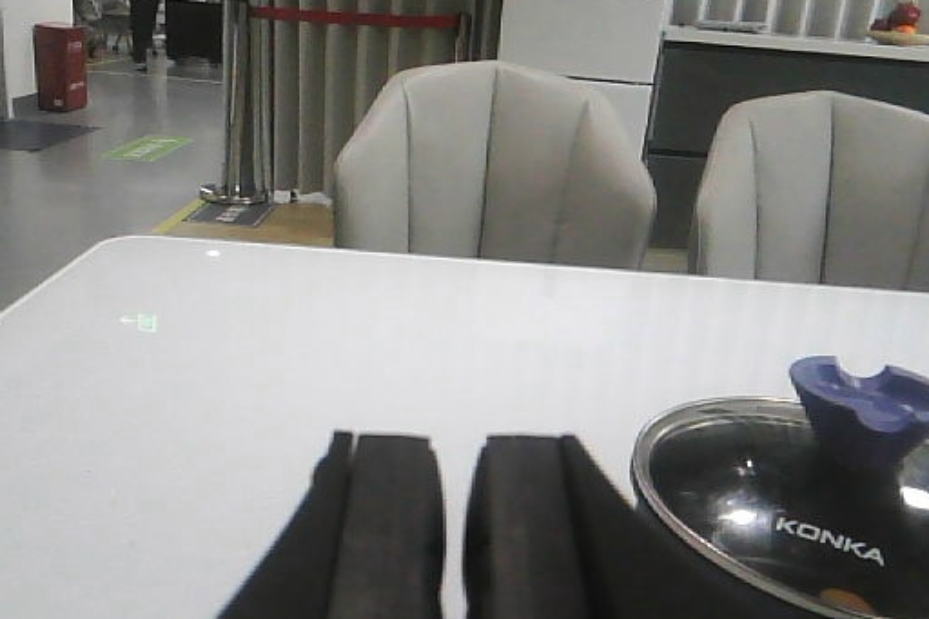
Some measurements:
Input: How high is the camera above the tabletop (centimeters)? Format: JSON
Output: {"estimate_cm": 27.5}
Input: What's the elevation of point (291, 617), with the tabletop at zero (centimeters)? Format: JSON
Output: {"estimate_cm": 22.1}
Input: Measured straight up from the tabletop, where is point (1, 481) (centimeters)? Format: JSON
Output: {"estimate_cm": 0.0}
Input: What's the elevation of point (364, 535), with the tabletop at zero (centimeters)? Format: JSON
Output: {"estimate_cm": 22.0}
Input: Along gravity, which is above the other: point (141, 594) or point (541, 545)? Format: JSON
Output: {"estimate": "point (541, 545)"}
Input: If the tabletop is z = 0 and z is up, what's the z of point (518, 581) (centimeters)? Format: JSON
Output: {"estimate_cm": 21.8}
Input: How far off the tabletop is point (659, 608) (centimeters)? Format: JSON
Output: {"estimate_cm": 22.3}
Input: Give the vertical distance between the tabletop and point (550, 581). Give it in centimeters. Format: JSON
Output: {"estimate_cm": 21.8}
